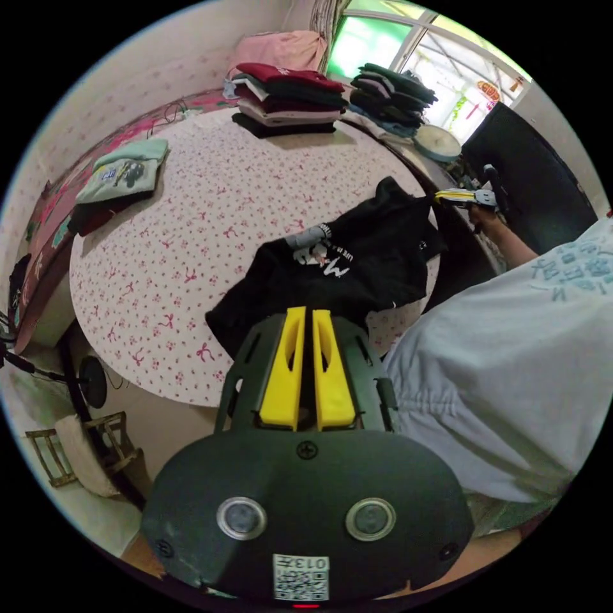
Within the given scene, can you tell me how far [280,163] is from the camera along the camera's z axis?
463 millimetres

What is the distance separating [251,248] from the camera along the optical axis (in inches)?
14.39

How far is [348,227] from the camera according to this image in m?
0.400

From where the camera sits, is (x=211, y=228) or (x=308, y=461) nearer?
(x=308, y=461)

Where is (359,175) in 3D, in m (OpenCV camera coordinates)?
(0.181, -0.494, 0.527)

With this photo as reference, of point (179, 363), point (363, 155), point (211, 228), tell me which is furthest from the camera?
point (363, 155)

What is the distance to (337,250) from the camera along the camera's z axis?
1.304 feet

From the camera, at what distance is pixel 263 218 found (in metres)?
0.392

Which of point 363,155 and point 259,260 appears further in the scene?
point 363,155

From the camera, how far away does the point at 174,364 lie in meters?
0.274

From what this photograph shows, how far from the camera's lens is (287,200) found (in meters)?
0.421

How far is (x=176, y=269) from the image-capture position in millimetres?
318

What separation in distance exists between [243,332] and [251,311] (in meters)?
0.041

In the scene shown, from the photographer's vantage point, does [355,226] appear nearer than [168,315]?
No

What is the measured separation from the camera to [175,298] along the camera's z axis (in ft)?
0.997

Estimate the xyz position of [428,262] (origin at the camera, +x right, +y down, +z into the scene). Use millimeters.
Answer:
(369, -154, 475)

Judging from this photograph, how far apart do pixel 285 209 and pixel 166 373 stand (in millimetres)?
455

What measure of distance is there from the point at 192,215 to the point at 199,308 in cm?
25.2

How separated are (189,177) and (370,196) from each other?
1.909 feet

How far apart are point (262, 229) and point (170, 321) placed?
282 millimetres

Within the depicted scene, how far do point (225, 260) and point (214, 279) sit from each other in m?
0.048

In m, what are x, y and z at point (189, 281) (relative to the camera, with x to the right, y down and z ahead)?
(-0.247, -0.061, 0.318)

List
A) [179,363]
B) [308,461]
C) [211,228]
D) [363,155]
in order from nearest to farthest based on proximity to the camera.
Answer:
[308,461], [179,363], [211,228], [363,155]
